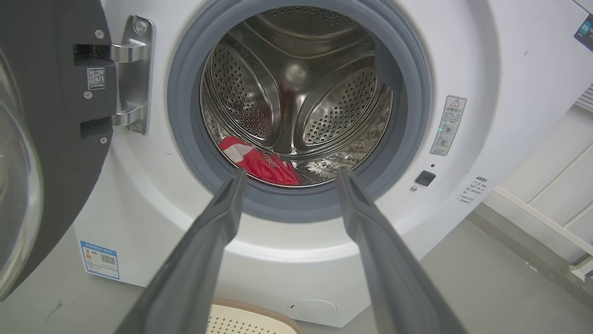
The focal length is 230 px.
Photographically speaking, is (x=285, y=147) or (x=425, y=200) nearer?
(x=425, y=200)

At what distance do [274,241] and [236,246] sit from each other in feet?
0.227

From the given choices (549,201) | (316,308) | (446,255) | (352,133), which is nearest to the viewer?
(316,308)

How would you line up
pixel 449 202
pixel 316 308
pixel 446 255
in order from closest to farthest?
pixel 449 202 → pixel 316 308 → pixel 446 255

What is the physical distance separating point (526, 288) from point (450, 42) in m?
1.409

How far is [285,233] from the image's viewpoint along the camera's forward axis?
16.27 inches

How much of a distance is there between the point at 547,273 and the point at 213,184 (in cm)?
183.9

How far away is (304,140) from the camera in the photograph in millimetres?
800

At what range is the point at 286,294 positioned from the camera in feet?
1.589

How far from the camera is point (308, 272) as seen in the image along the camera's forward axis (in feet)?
1.442

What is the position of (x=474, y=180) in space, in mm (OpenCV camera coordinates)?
(259, 28, 324)

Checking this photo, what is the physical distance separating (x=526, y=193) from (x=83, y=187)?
2175mm

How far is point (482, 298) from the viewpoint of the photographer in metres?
0.873

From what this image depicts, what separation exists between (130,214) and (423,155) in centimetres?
46.6

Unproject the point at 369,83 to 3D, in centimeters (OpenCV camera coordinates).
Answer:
(22.9, -24.0, 70.5)

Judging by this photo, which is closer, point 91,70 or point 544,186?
point 91,70

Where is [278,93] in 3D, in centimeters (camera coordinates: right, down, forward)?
(-5.3, -21.2, 71.4)

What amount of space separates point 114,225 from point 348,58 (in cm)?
67.2

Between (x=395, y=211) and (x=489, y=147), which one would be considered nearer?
(x=489, y=147)

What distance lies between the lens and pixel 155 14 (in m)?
0.242

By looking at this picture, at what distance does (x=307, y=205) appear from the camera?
0.397m

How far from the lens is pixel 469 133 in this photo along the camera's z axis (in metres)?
0.302

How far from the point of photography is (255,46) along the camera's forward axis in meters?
0.635
